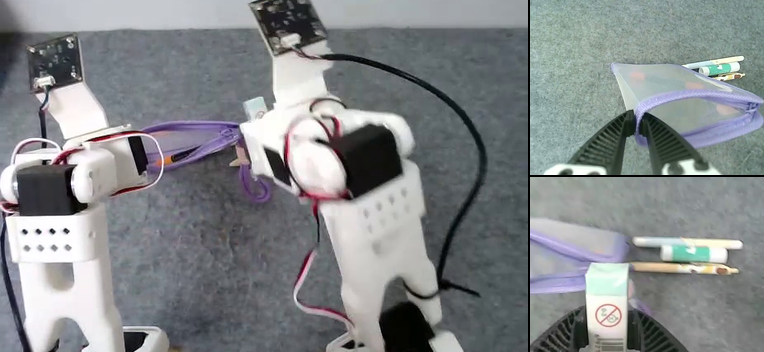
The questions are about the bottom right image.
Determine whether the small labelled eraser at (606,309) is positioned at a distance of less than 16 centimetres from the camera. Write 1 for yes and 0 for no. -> 1
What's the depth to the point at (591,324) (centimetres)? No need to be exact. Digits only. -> 12
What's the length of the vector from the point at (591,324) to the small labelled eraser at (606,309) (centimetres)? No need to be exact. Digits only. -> 1
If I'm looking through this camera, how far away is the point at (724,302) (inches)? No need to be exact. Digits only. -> 14
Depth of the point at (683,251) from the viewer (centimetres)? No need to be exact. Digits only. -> 35
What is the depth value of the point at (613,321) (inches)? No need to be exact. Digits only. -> 5
